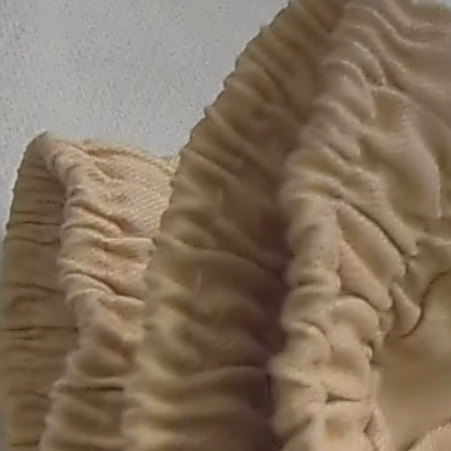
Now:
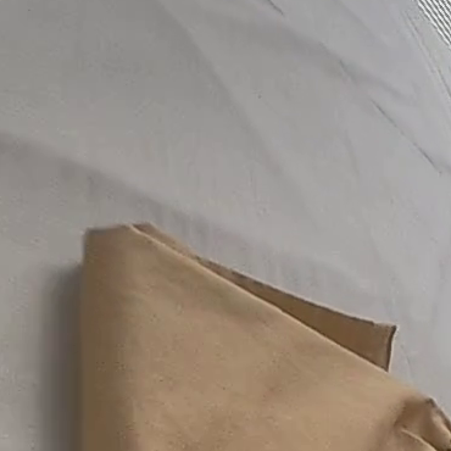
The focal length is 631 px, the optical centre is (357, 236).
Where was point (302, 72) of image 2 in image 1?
out of view
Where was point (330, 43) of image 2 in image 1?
out of view
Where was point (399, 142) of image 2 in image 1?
out of view
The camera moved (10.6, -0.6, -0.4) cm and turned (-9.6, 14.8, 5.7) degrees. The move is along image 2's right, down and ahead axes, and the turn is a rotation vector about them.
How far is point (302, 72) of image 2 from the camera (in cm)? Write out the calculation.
Same point in image 1: out of view, so can't triangulate
Depth by eye ~ 53.8 cm
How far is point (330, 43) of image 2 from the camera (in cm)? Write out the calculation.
Same point in image 1: out of view, so can't triangulate
Depth by eye ~ 64.7 cm
